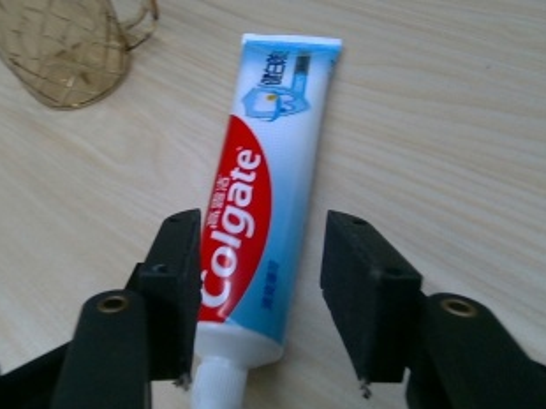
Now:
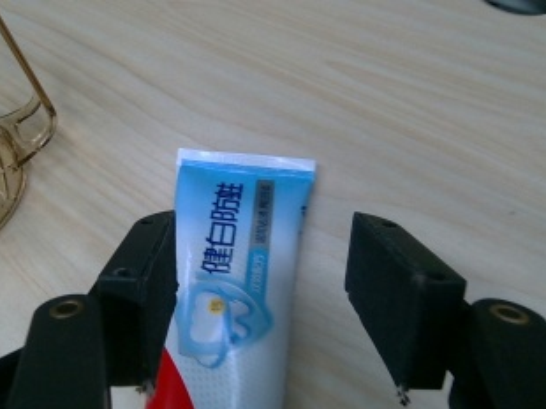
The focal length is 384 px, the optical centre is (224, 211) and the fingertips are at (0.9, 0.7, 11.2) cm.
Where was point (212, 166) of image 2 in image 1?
[267, 44]
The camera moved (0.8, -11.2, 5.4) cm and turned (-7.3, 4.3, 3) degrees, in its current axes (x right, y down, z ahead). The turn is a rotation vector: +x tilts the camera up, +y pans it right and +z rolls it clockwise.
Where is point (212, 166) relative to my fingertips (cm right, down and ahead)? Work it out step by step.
In image 1: (267, 44)
Lens distortion: small
Corrected for the turn = (267, 44) rotated by (7.3, -4.3, -3) degrees = (229, -18)
Disparity in y = -18 - 166 = -184 px
Pixels from centre = -18 - 211 = -229 px
Depth = (focal length * move down - pixels from centre * move ahead) / disparity = (384 * (-11.2) - (-229) * 5.4) / (-184) = (-4300.8 - (-1236.6)) / (-184) = -3064.2 / (-184) = 16.7 cm
Right of the camera = (x - centre x) * depth / focal length = (212 - 224) * 16.7 / 384 = -0.5 cm
Down from the camera = (y - centre y) * depth / focal length = (166 - 211) * 16.7 / 384 = -2.0 cm
Offset = (right, down, depth) - fingertips = (-0.5, -2.0, 16.7) - (0.9, 0.7, 11.2) = (-1.4, -2.7, 5.5) cm
Between the fingers? no
